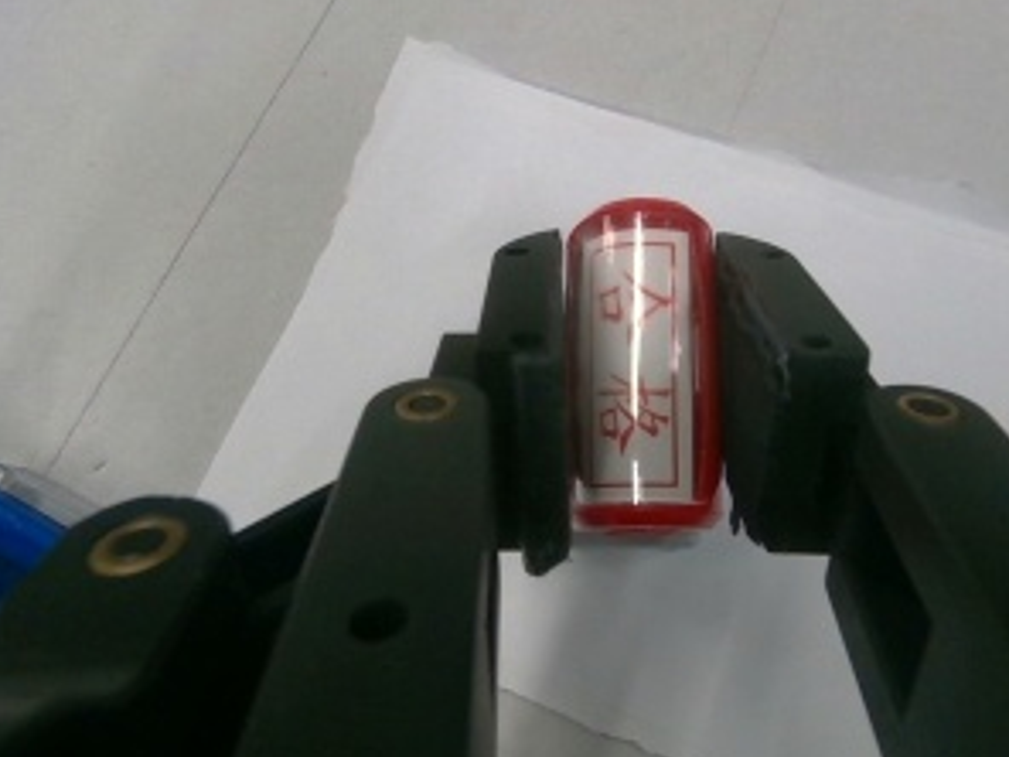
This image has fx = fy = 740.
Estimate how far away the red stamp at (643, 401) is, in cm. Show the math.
Real size ≈ 4.8 cm
Endpoints: (637, 199), (647, 529)
Size in the image = √((647 − 637)² + (529 − 199)²) = 330 px
Distance from the camera = focal length × real size ÷ size in the image = 740 × 4.8 ÷ 330 = 10.8 cm
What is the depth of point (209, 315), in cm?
14.5
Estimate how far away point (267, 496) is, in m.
0.136
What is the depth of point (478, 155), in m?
0.152
